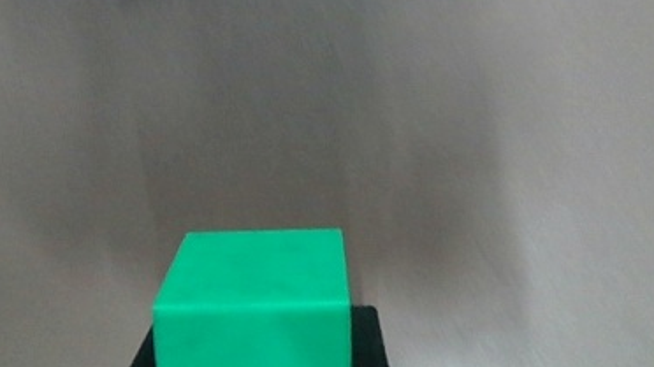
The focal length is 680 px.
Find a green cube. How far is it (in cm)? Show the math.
Pixel: (250, 313)
Edge pixels: (157, 357), (351, 351)
Apparent size = sqrt((351 - 157)^2 + (357 - 351)^2) = 194 px
Actual size ≈ 3.3 cm
Depth = focal length * actual size / apparent size = 680 * 3.3 / 194 = 11.6 cm
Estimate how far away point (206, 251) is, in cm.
14.2
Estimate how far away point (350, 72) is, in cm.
17.5
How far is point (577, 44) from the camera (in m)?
0.170
